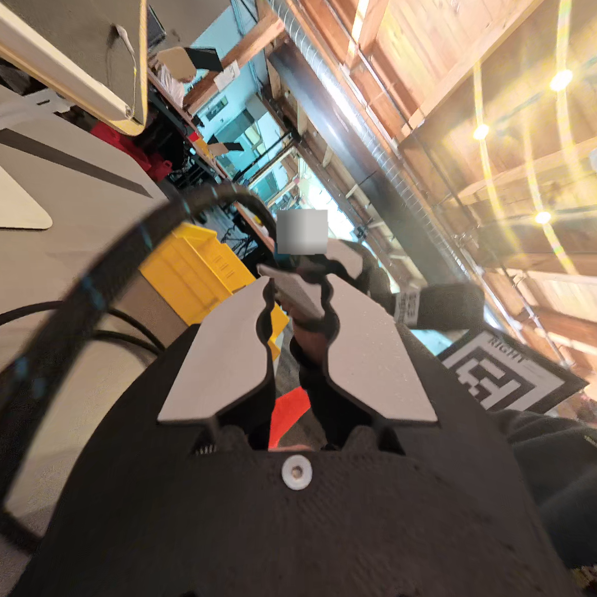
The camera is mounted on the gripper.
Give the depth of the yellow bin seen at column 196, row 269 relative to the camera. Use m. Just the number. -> 0.41
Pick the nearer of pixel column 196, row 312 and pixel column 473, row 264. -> pixel column 196, row 312
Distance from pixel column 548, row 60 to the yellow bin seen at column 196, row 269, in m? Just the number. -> 3.36
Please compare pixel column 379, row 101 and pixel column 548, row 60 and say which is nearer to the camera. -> pixel column 548, row 60
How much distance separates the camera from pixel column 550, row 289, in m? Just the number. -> 3.67
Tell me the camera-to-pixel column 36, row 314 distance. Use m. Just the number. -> 0.24
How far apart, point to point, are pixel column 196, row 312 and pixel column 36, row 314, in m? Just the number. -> 0.20
